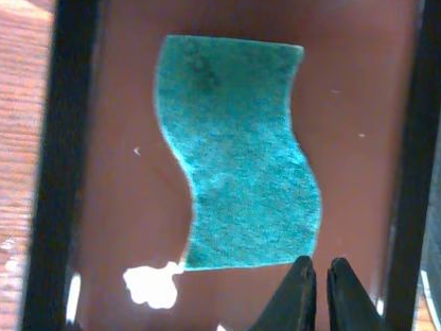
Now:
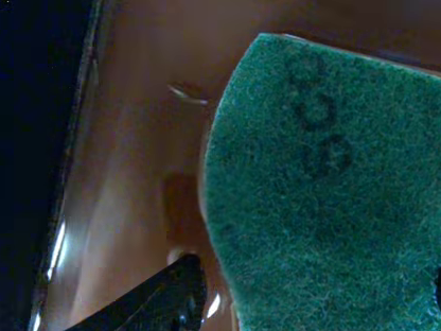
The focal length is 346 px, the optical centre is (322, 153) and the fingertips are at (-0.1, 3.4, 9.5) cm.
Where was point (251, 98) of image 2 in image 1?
[169, 64]
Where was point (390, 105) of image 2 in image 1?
[231, 55]
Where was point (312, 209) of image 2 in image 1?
[208, 108]
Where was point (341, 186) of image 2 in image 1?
[219, 95]
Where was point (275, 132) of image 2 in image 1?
[183, 76]
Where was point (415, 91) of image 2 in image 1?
[240, 48]
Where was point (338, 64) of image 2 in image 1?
[204, 42]
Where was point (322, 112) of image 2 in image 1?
[202, 64]
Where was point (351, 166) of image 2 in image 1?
[221, 85]
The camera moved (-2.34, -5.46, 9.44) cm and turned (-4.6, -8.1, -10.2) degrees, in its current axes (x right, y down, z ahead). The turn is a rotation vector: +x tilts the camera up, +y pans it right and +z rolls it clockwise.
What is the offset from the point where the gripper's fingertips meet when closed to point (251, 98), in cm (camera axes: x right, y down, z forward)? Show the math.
In image 1: (169, 64)
Lens distortion: small
With the camera's turn undone = (169, 64) rotated by (4.6, 8.1, 10.2) degrees = (241, 18)
Disparity in y = 18 - 98 = -80 px
Pixels from centre = 18 - 153 = -135 px
Depth = (focal length * move down - pixels from centre * move ahead) / disparity = (346 * (-5.46) - (-135) * 9.44) / (-80) = (-1889.16 - (-1274.4)) / (-80) = -614.76 / (-80) = 7.7 cm
Right of the camera = (x - centre x) * depth / focal length = (251 - 322) * 7.7 / 346 = -1.6 cm
Down from the camera = (y - centre y) * depth / focal length = (98 - 153) * 7.7 / 346 = -1.2 cm
Offset = (right, down, depth) - fingertips = (-1.6, -1.2, 7.7) - (-0.1, 3.4, 9.5) = (-1.5, -4.6, -1.8) cm
Would the fingertips close on that exact spot? no
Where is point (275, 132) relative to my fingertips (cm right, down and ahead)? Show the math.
In image 1: (183, 76)
Lens distortion: small
With the camera's turn undone = (183, 76) rotated by (4.6, 8.1, 10.2) degrees = (252, 31)
Disparity in y = 31 - 132 = -101 px
Pixels from centre = 31 - 153 = -122 px
Depth = (focal length * move down - pixels from centre * move ahead) / disparity = (346 * (-5.46) - (-122) * 9.44) / (-101) = (-1889.16 - (-1151.68)) / (-101) = -737.48 / (-101) = 7.3 cm
Right of the camera = (x - centre x) * depth / focal length = (275 - 322) * 7.3 / 346 = -1.0 cm
Down from the camera = (y - centre y) * depth / focal length = (132 - 153) * 7.3 / 346 = -0.4 cm
Offset = (right, down, depth) - fingertips = (-1.0, -0.4, 7.3) - (-0.1, 3.4, 9.5) = (-0.9, -3.8, -2.2) cm
Would the fingertips close on that exact spot? no
